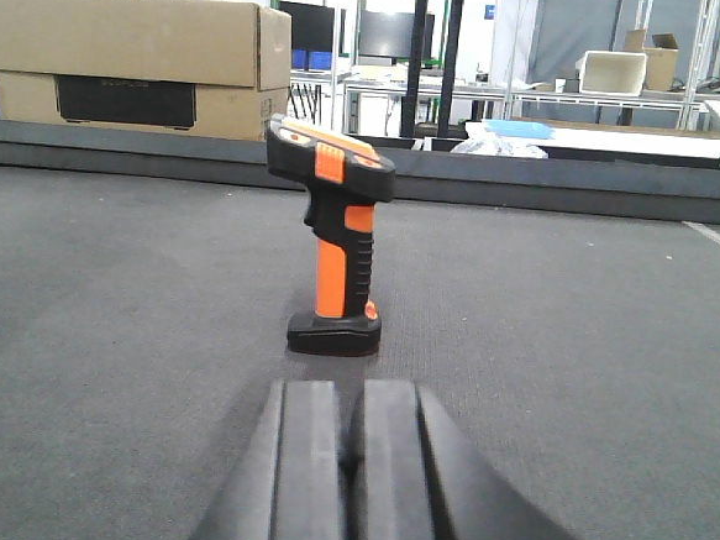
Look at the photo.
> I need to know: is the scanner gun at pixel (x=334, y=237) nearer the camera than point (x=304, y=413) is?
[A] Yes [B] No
[B]
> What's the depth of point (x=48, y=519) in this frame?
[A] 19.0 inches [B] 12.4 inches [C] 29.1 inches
[B]
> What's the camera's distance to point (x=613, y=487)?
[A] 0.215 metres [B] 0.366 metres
[B]
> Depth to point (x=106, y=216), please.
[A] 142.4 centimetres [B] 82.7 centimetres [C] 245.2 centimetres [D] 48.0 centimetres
[B]
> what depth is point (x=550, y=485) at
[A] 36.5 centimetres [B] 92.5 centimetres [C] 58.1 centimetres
[A]
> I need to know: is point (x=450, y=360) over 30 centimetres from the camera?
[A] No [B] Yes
[B]
